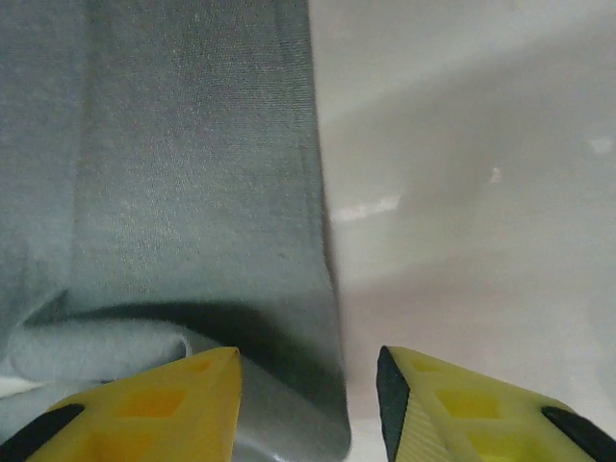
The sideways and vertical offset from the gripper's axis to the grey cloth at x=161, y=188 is 4.3 centimetres left and 3.5 centimetres up.
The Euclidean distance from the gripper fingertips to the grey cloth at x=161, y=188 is 6.4 centimetres.
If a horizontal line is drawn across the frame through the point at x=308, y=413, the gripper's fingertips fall above it.
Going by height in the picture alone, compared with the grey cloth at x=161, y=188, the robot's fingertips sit lower.
